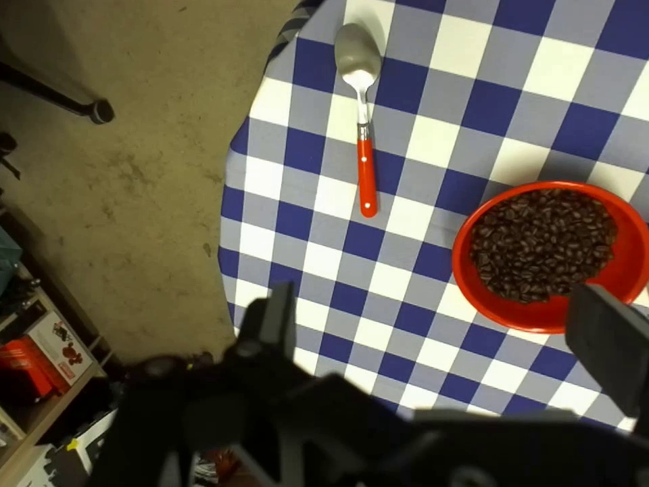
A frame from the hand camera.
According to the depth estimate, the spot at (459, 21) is 0.41 meters from the camera.
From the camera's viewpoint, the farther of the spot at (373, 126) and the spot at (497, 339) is the spot at (497, 339).
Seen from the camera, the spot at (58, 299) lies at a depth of 1.99 meters.
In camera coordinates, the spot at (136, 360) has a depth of 2.08 meters.
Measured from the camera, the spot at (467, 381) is 0.61 meters away.
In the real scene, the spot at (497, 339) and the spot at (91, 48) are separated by 1.28 meters, point to point.
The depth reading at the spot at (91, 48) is 1.33 meters.
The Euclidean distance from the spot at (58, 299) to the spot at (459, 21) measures 2.01 meters.
